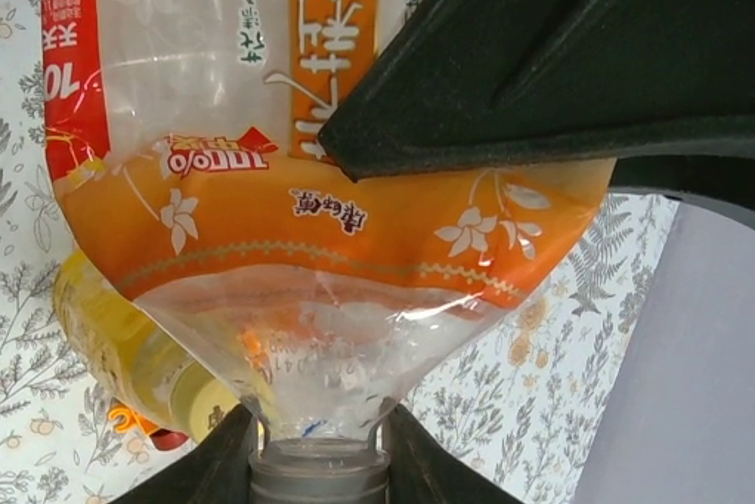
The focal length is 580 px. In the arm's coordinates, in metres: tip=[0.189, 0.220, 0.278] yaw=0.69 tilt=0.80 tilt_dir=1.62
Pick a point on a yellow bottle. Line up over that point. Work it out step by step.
Yellow bottle: at (138, 364)
Going straight down, the gripper lands at: (107, 268)
Offset right in the picture ~ -0.025 m, after correcting for the viewing angle (in raw pixels, the point is right of the landing spot)
Offset up in the picture ~ -0.010 m
Picture right, in the arm's axes = (cos(yaw), sin(yaw)) = (cos(0.69), sin(0.69)) = (0.771, 0.637)
Picture up, in the arm's axes = (-sin(yaw), cos(yaw)) = (-0.637, 0.771)
Move = offset right * picture right + offset up * picture up = -0.025 * (0.771, 0.637) + (-0.010) * (-0.637, 0.771) = (-0.013, -0.024) m
Goal = tip + move = (0.189, 0.220) + (-0.013, -0.024) = (0.176, 0.196) m
Length of the move = sqrt((-0.013)**2 + (-0.024)**2) = 0.027 m
Lined up before the move (within 0.02 m)? 0.027 >= 0.02, so no
